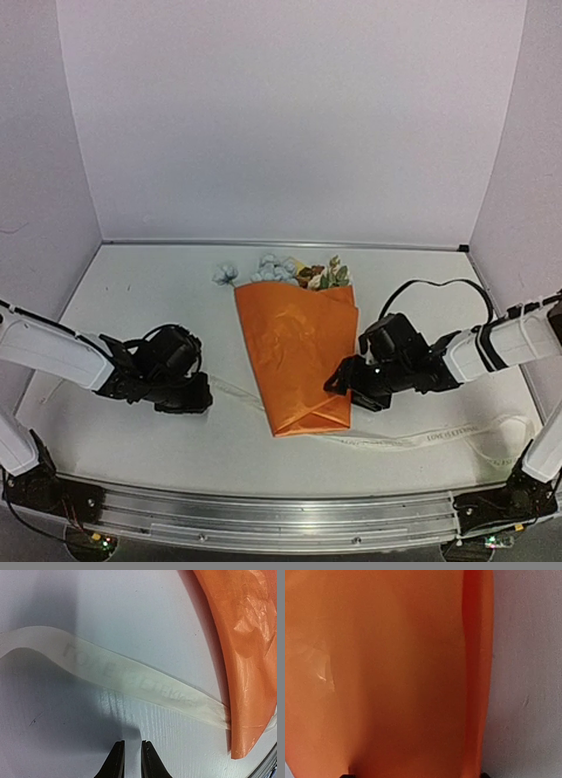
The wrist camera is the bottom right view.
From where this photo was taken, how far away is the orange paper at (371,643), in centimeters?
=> Looks like 9.3 centimeters.
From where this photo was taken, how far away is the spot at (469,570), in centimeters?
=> Looks like 7.4 centimeters.
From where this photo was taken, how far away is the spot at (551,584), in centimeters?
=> Looks like 6.8 centimeters.
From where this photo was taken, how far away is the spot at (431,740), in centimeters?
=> Looks like 9.1 centimeters.
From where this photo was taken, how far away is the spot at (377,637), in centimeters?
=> Looks like 9.1 centimeters.
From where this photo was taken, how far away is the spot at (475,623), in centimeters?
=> Looks like 7.8 centimeters.
